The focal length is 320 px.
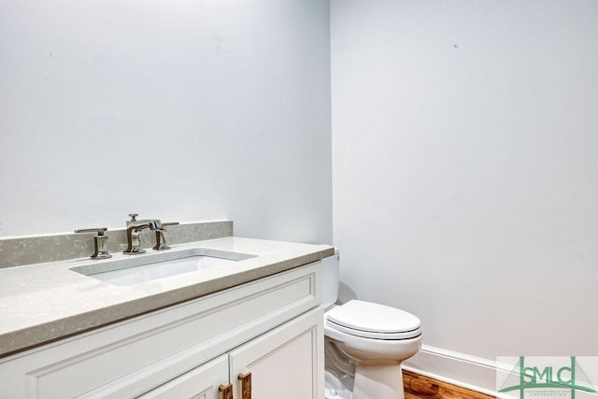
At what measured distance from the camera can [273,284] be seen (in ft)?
2.76

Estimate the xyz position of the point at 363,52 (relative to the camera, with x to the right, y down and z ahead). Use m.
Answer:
(0.40, -0.91, 1.99)

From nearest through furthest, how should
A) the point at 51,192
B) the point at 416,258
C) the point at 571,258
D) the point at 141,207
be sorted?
the point at 51,192, the point at 141,207, the point at 571,258, the point at 416,258

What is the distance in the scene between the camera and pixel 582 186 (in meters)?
1.42

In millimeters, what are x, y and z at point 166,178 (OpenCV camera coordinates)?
(-485, -79, 1181)

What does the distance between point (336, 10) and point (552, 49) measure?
1.24 m

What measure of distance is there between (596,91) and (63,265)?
2077 millimetres

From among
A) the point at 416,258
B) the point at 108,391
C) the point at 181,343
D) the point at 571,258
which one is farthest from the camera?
the point at 416,258

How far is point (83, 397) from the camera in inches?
19.7

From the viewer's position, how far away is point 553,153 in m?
1.47

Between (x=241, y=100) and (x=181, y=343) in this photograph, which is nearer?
(x=181, y=343)

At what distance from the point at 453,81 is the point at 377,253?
41.1 inches

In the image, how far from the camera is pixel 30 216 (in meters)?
0.87

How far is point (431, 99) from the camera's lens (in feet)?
5.81

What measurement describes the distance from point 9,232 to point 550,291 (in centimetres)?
206

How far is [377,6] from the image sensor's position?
1.93 metres

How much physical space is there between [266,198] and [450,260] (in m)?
1.04

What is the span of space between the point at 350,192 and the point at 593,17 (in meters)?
1.37

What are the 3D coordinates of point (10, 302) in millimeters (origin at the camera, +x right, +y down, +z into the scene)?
(-478, 171, 534)

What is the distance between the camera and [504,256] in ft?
5.23

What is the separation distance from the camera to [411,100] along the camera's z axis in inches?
72.0

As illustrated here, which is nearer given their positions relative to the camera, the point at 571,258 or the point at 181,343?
the point at 181,343

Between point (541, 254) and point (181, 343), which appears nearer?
point (181, 343)
